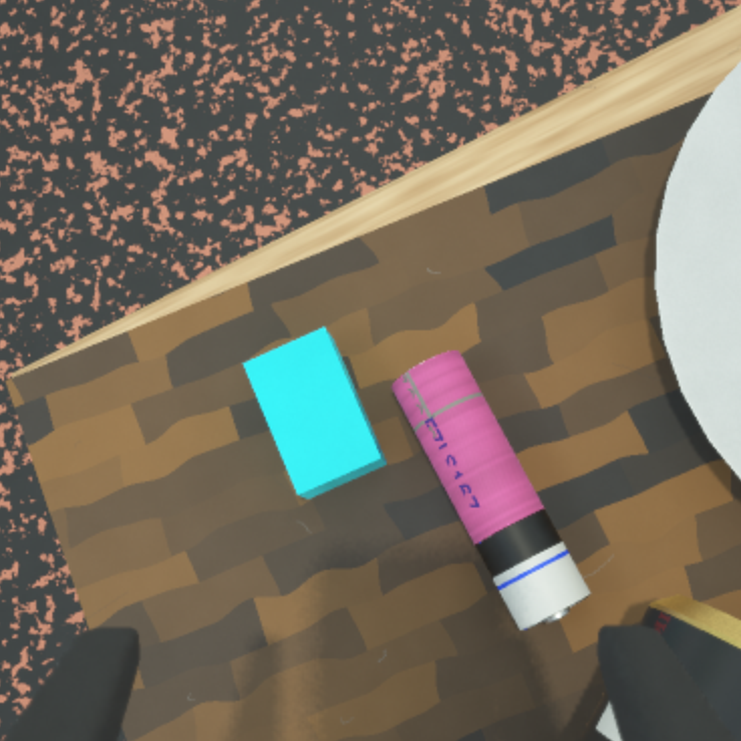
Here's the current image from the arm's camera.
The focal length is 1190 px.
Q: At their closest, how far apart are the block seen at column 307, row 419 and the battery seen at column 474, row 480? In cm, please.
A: 0.9 cm
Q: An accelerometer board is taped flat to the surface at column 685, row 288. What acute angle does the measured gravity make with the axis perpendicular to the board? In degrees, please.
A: 24 deg
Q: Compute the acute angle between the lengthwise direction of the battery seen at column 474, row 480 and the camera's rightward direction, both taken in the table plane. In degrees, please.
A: 63 deg
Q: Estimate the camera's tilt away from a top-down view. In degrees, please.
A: 12 deg
